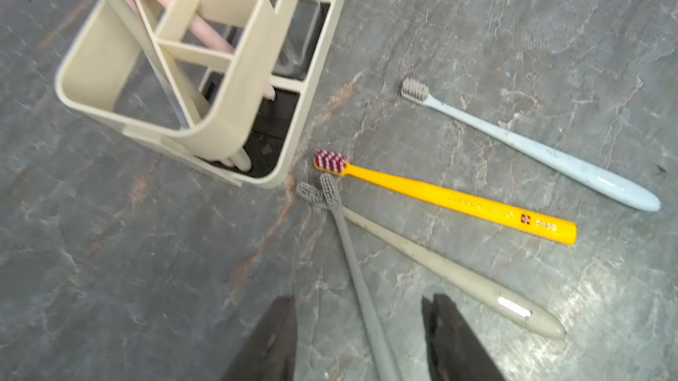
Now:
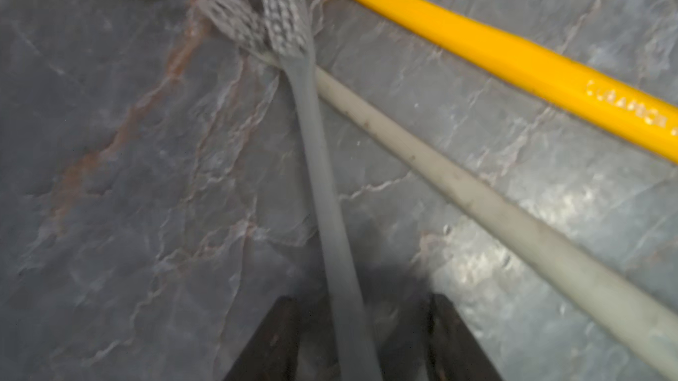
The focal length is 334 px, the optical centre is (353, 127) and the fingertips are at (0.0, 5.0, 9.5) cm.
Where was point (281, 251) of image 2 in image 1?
[335, 292]
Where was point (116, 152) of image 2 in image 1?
[258, 257]
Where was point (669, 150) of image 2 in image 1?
[492, 218]
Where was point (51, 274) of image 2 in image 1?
[230, 322]
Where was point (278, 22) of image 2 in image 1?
[328, 193]
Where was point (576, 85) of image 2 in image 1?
[448, 196]
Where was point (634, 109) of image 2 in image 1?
[472, 203]
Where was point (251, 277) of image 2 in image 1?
[323, 307]
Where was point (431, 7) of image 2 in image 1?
[384, 174]
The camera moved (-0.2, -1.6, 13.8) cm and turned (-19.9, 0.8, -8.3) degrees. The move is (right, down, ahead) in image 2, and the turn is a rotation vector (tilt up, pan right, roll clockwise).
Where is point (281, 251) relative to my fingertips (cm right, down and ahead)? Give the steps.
Same point in image 1: (335, 292)
Lens distortion: small, but non-square pixels can throw off triangulation
Estimated depth ≈ 9.8 cm
Right of the camera ≈ -2.1 cm
Down from the camera ≈ 3.4 cm
From the fingertips = (right, down, depth) - fingertips = (-2.1, 3.4, 9.8) - (0.0, 5.0, 9.5) = (-2.1, -1.6, 0.3) cm
Is that point where the fingertips would close? maybe
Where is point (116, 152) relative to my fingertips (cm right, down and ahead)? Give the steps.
Same point in image 1: (258, 257)
Lens distortion: small
Without the rotation = (258, 257) rotated by (19.9, -0.8, 8.3) degrees = (250, 121)
Parallax in x = 250 - 116 = 134 px
Pixels from centre = 250 - 353 = -103 px
Depth = (focal length * move right - pixels from centre * move ahead) / parallax = (334 * (-0.2) - (-103) * 13.8) / 134 = (-66.8 - (-1421.4)) / 134 = 1354.6 / 134 = 10.1 cm
Right of the camera = (x - centre x) * depth / focal length = (116 - 353) * 10.1 / 334 = -7.2 cm
Down from the camera = (y - centre y) * depth / focal length = (152 - 127) * 10.1 / 334 = 0.8 cm
From the fingertips = (right, down, depth) - fingertips = (-7.2, 0.8, 10.1) - (0.0, 5.0, 9.5) = (-7.2, -4.2, 0.6) cm
Is that point where the fingertips would close? no
